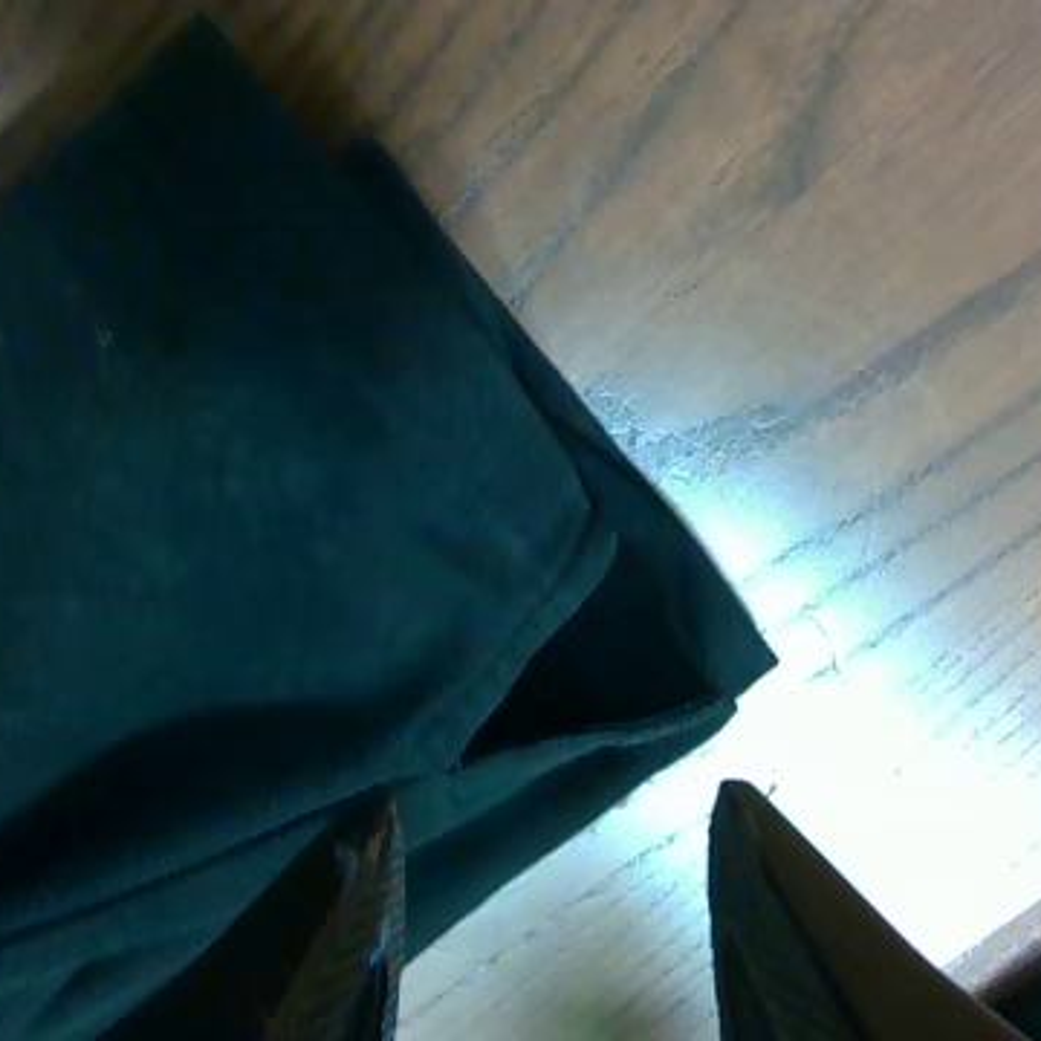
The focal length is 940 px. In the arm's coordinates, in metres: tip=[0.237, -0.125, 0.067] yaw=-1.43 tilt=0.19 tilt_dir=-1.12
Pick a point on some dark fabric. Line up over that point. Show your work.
Dark fabric: pixel (189, 516)
Going straight down, the gripper lands at: (472, 549)
Gap right in the image ≈ -0.047 m
Gap up in the image ≈ 0.009 m
Image right, in the arm's axes = (cos(yaw), sin(yaw)) = (cos(-1.43), sin(-1.43)) = (0.140, -0.990)
Image up, in the arm's axes = (-sin(yaw), cos(yaw)) = (0.990, 0.140)
Move = gap right * image right + gap up * image up = -0.047 * (0.140, -0.990) + 0.009 * (0.990, 0.140) = (0.002, 0.048) m
Goal = tip + move = (0.237, -0.125) + (0.002, 0.048) = (0.239, -0.077) m
Distance to move = sqrt(0.002^2 + 0.048^2) = 0.048 m
Lined up before moving (within 0.02 m)? 0.048 >= 0.02, so no
